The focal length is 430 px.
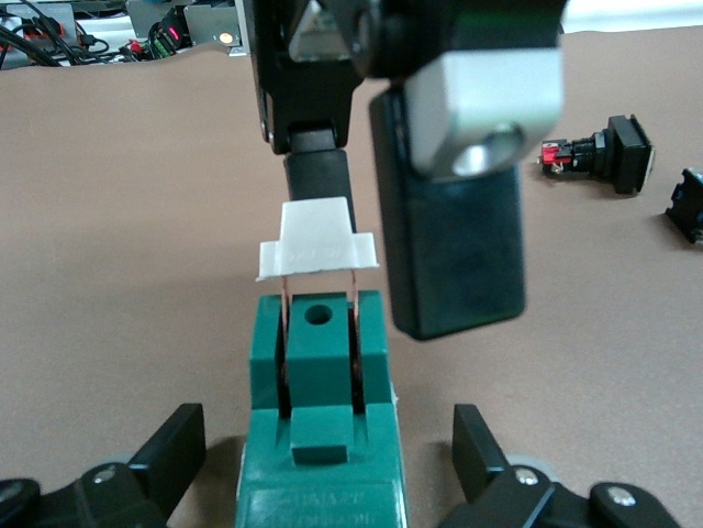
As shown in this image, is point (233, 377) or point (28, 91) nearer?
point (233, 377)

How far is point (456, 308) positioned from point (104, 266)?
216mm

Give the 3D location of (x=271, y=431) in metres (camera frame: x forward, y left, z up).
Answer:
(0.120, 0.024, -0.046)

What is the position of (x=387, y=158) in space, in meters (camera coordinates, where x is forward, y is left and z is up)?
(0.083, -0.006, 0.021)

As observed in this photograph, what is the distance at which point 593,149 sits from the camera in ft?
0.916

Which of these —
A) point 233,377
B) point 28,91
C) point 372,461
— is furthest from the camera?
point 28,91

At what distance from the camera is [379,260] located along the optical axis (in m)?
0.228

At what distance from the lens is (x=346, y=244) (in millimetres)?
148

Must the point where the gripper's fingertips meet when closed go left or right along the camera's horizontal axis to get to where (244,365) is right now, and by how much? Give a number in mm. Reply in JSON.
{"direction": "left", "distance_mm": 36}

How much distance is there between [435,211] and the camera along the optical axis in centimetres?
8.5

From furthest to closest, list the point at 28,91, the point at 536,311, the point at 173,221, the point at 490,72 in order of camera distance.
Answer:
the point at 28,91 → the point at 173,221 → the point at 536,311 → the point at 490,72

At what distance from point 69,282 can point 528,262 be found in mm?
245

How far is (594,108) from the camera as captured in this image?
1.273 feet

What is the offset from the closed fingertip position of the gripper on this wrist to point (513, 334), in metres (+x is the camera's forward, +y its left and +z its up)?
(0.023, -0.080, 0.033)

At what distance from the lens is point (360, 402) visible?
129mm

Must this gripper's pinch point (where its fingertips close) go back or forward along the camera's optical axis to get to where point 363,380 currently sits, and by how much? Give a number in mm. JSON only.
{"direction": "back", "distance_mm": 39}

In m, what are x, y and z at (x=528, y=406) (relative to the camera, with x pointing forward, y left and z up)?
(0.160, -0.066, -0.052)

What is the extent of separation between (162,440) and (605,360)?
168 millimetres

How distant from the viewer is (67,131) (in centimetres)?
39.2

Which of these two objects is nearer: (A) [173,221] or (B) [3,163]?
(A) [173,221]

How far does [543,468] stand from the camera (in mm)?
140

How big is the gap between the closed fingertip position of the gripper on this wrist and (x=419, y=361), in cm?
4.6

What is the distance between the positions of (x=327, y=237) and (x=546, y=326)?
11.0cm

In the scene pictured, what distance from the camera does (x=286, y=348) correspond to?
125mm

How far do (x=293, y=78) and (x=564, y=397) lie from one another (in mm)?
152

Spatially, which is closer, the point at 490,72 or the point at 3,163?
the point at 490,72

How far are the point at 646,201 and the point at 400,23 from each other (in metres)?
0.261
